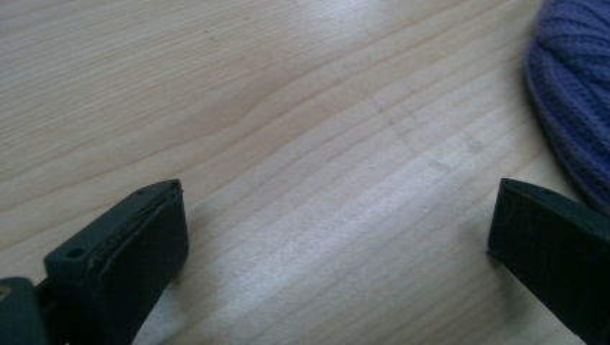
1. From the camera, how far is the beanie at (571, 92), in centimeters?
Around 10.5 cm
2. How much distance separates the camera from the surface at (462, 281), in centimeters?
Around 9.1 cm
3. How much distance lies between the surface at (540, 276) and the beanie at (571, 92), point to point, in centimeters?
Around 7.2 cm
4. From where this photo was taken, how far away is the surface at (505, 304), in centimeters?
Around 8.8 cm
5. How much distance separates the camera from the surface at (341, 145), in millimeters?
Around 112 mm
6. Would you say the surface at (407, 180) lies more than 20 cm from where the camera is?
No
